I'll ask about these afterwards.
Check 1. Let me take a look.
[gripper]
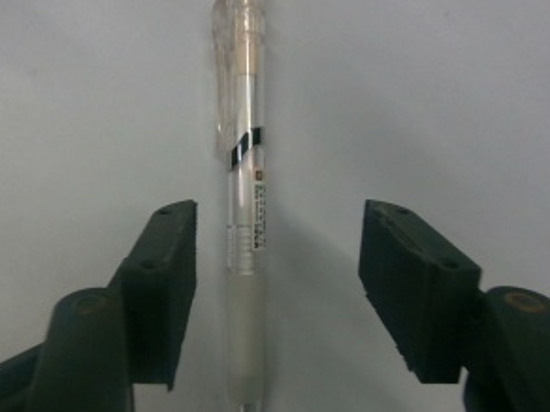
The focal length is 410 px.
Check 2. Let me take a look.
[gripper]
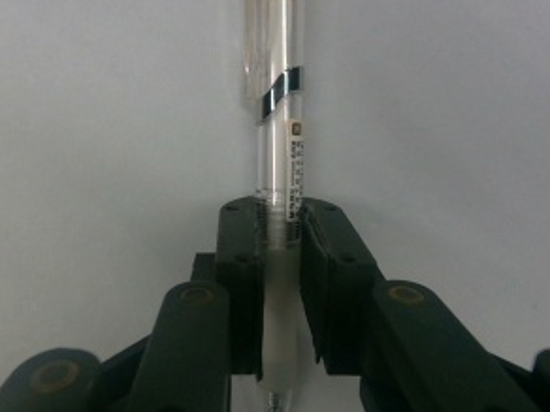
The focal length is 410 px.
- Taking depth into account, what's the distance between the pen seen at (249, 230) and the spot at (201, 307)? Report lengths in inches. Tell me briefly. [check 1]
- About 1.2 in apart.
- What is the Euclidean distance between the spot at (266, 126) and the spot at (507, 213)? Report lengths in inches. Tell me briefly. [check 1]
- Just about 3.4 in.
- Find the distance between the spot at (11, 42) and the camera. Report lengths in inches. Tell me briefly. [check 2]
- 4.1 in from the camera.
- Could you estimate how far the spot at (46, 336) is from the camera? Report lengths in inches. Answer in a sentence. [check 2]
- The depth is 4.7 in.
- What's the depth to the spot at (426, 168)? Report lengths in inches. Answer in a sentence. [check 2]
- The camera is 4.6 in from the spot at (426, 168).
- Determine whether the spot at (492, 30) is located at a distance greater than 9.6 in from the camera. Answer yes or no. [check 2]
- No
